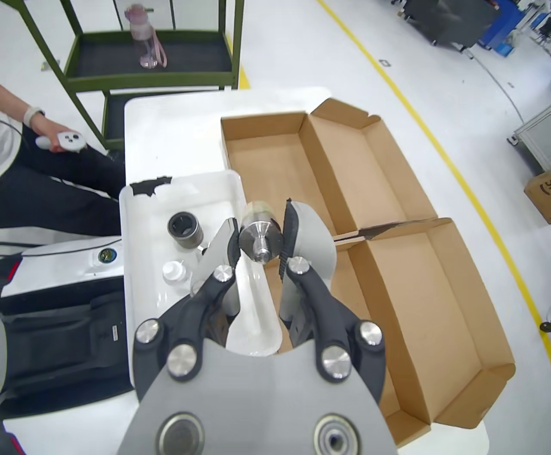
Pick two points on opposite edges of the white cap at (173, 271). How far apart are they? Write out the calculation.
Actual span ≈ 3.2 cm
Edges: (162, 271), (186, 271)
Span in pixels = 186 − 162 = 24 px
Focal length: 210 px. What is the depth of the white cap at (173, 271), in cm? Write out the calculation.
Distance = focal length × actual span / span in pixels = 210 × 3.2 / 24 = 28.0 cm
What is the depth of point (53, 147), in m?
0.545
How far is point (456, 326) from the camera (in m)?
0.386
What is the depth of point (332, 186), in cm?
44.8
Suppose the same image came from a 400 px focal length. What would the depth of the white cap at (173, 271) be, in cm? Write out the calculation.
Distance = focal length × actual span / span in pixels = 400 × 3.2 / 24 = 53.3 cm
